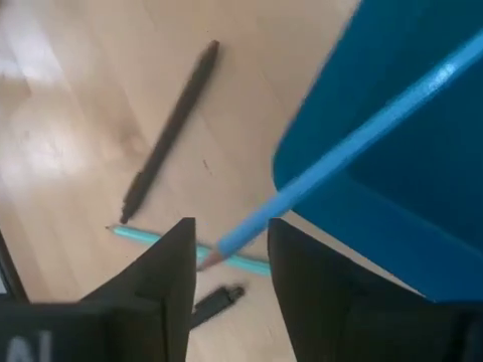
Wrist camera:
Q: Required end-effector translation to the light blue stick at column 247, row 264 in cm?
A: right 1.6 cm, down 7.2 cm, forward 8.5 cm
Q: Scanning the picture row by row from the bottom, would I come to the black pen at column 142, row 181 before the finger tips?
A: no
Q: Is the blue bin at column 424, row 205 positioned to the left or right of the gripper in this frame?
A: right
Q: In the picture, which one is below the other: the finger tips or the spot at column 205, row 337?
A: the spot at column 205, row 337
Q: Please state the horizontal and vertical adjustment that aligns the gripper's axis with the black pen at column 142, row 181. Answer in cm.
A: left 5.9 cm, down 3.1 cm
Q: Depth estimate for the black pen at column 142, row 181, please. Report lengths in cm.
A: 24.4 cm
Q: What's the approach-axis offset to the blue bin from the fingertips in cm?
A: 4.8 cm
